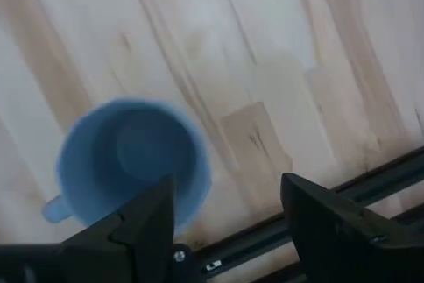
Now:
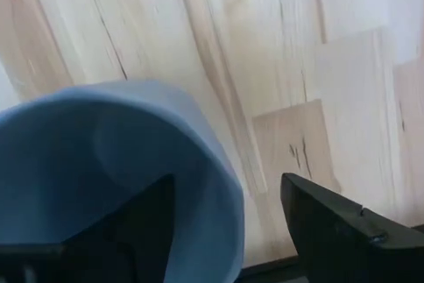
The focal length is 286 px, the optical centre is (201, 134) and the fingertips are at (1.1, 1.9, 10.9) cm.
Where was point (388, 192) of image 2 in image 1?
[324, 156]
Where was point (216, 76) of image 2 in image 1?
[189, 95]
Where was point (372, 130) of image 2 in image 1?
[301, 115]
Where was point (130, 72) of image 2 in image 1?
[130, 93]
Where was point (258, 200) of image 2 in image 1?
[235, 176]
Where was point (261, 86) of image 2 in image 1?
[220, 98]
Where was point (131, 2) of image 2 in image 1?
[126, 54]
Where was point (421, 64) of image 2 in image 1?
[321, 69]
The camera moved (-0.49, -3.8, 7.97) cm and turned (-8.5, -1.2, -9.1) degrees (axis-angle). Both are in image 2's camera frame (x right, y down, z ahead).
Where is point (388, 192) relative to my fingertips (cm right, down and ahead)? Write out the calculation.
Same point in image 1: (324, 156)
Lens distortion: small
With the camera's turn undone = (324, 156) rotated by (8.5, 1.2, 9.1) degrees = (329, 133)
Parallax in x = 329 − 388 = -59 px
Pixels from centre = 329 − 201 = 128 px
Depth = (focal length × move right − pixels from centre × move ahead) / parallax = (286 × (-0.49) − 128 × 7.97) / (-59) = (-140.14 − 1020.16) / (-59) = -1160.3 / (-59) = 19.7 cm
Right of the camera = (x − centre x) × depth / focal length = (388 − 201) × 19.7 / 286 = 12.9 cm
Down from the camera = (y − centre y) × depth / focal length = (192 − 134) × 19.7 / 286 = 4.0 cm
Offset = (right, down, depth) − fingertips = (12.9, 4.0, 19.7) − (1.1, 1.9, 10.9) = (11.8, 2.1, 8.8) cm
Would closing now pinch that exact spot? no
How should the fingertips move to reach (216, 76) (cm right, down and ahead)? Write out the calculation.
Same point in image 1: (189, 95)
Lens distortion: small
With the camera's turn undone = (189, 95) rotated by (8.5, 1.2, 9.1) degrees = (205, 50)
Parallax in y = 50 − 76 = -26 px
Pixels from centre = 50 − 134 = -84 px
Depth = (focal length × move down − pixels from centre × move ahead) / parallax = (286 × (-3.8) − (-84) × 7.97) / (-26) = (-1086.8 − (-669.48)) / (-26) = -417.32 / (-26) = 16.1 cm
Right of the camera = (x − centre x) × depth / focal length = (216 − 201) × 16.1 / 286 = 0.8 cm
Down from the camera = (y − centre y) × depth / focal length = (76 − 134) × 16.1 / 286 = -3.3 cm
Offset = (right, down, depth) − fingertips = (0.8, -3.3, 16.1) − (1.1, 1.9, 10.9) = (-0.3, -5.2, 5.2) cm
Would closing now pinch that exact spot? no
